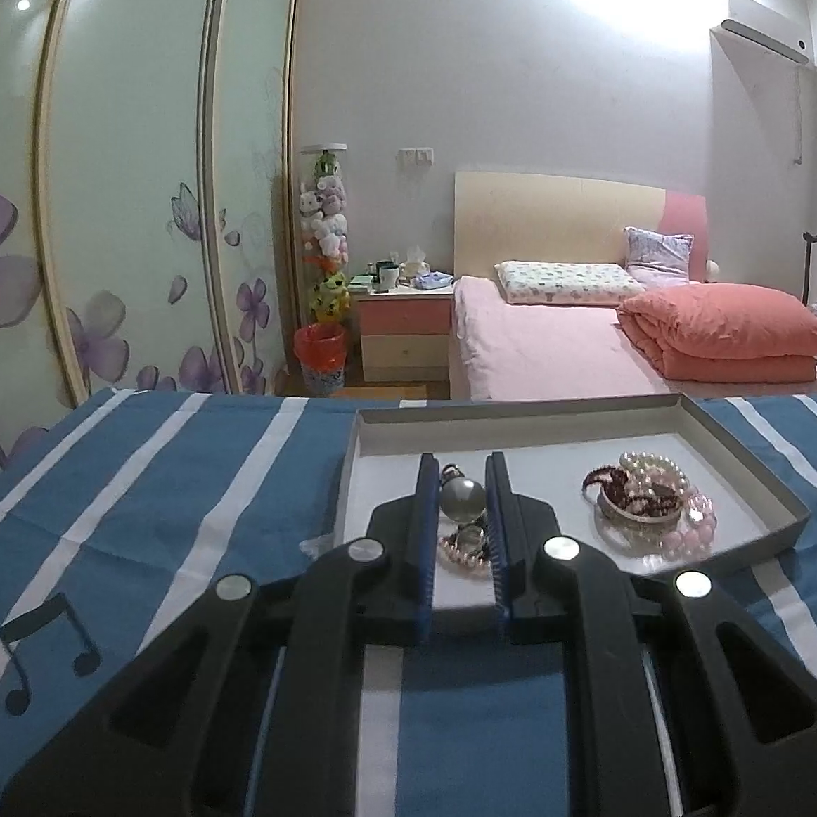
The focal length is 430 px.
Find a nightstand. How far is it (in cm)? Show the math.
Position in the image: (403, 323)
Opposite edges: (403, 285), (404, 381)
Span in the image = sqrt((404 - 403)^2 + (381 - 285)^2) = 96 px
Real span ≈ 47.1 cm
Distance = focal length * real span / span in the image = 430 * 47.1 / 96 = 211.0 cm
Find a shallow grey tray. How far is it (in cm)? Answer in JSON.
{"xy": [552, 444], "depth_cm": 38.4}
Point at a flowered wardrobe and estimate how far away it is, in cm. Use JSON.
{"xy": [126, 288], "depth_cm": 88.4}
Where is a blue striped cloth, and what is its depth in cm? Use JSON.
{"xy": [153, 494], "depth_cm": 28.3}
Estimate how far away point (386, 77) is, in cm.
187.7
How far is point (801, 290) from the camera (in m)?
2.40
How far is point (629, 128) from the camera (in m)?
2.03
